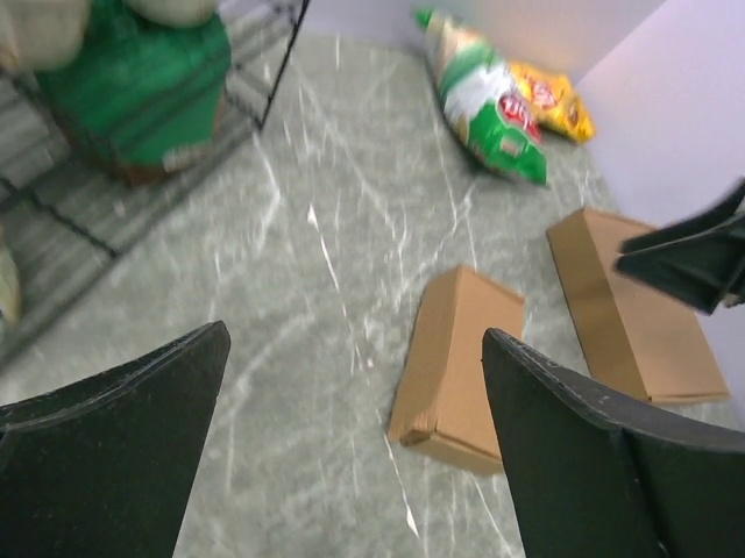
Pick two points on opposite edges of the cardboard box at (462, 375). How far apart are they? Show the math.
True size ≈ 18.6 cm
Endpoints: (442, 460), (487, 278)
Apparent size = √((487 - 442)² + (460 - 278)²) = 187 px
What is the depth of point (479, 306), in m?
0.452
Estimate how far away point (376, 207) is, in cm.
52.5
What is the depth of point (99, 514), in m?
0.081
